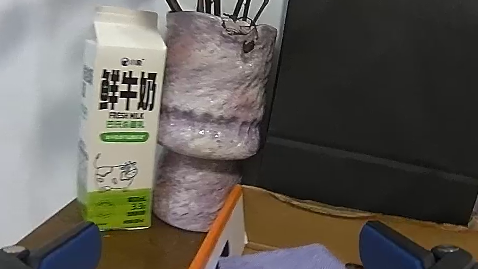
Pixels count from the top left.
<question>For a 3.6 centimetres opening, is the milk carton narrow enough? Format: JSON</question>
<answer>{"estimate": false}</answer>
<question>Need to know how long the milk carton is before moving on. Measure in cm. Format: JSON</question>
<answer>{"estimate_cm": 23.6}</answer>
